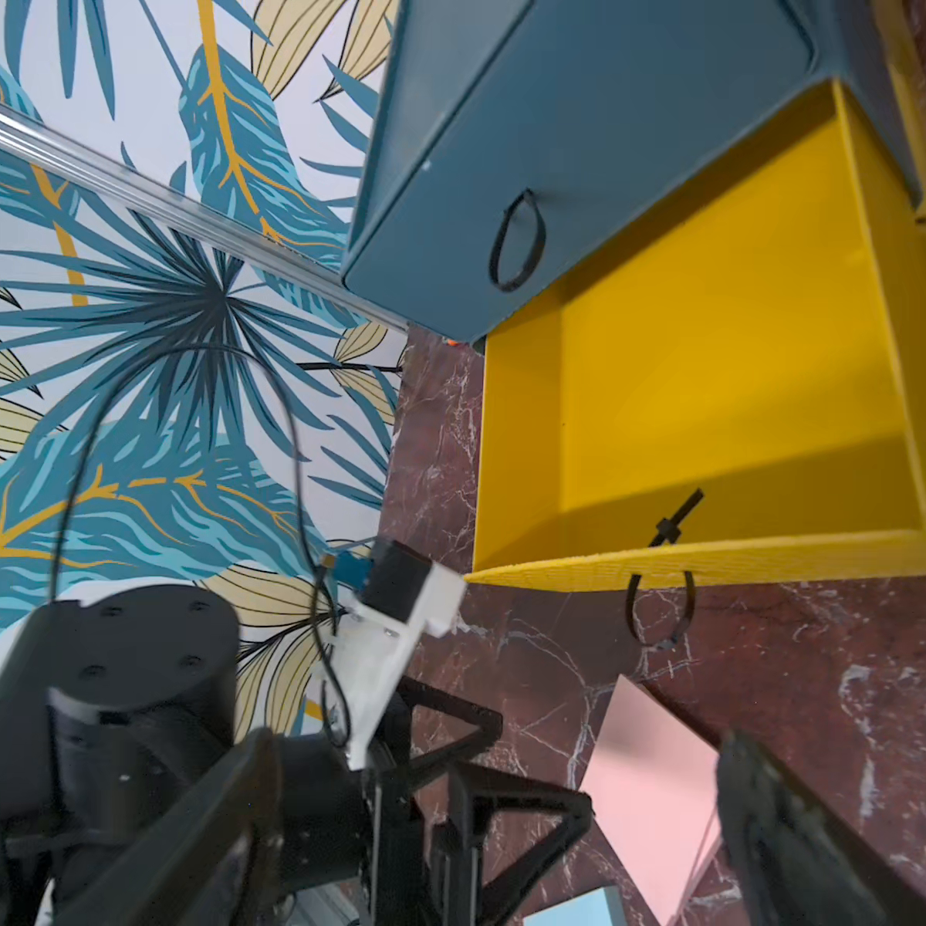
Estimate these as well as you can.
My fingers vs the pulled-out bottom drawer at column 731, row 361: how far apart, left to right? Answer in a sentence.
The off-center distance of the pulled-out bottom drawer at column 731, row 361 from the gripper centerline is 11.3 cm right.
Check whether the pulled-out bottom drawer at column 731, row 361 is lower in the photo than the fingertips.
No.
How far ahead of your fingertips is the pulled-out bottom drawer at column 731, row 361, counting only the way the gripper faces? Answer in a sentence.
Ignoring sideways offset, the pulled-out bottom drawer at column 731, row 361 is ahead of the fingertips along the gripper's axis by 18.4 cm.
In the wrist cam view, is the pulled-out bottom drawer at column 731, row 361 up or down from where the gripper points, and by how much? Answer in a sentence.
According to the wrist camera, the pulled-out bottom drawer at column 731, row 361 sits relative to the claw's center line at 1.3 cm up.
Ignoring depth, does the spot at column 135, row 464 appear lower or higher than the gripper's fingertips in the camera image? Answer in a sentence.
The spot at column 135, row 464 is higher in the camera image.
